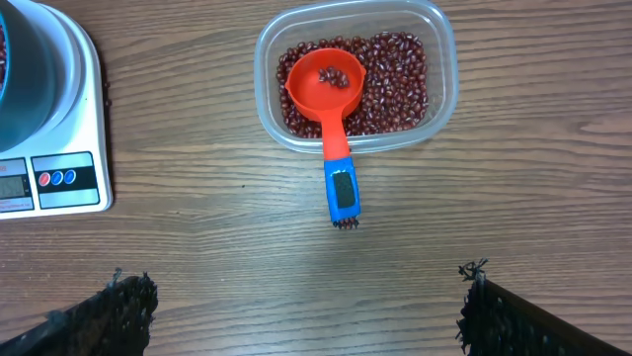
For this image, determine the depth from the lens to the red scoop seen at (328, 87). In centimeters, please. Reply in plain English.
The red scoop seen at (328, 87) is at a depth of 29.6 centimeters.
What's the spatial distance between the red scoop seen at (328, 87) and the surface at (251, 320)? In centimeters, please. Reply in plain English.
distance from the red scoop seen at (328, 87) to the surface at (251, 320) is roughly 24.5 centimeters
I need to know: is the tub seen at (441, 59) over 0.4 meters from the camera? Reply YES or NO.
NO
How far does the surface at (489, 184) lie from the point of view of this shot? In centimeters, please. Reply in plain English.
From the viewpoint of this photo, the surface at (489, 184) is 31.1 centimeters away.
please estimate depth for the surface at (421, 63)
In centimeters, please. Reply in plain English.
From the lens, the surface at (421, 63) is about 28.4 centimeters away.
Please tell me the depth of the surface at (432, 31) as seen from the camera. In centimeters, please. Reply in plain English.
Relative to the camera, the surface at (432, 31) sits at a depth of 25.7 centimeters.
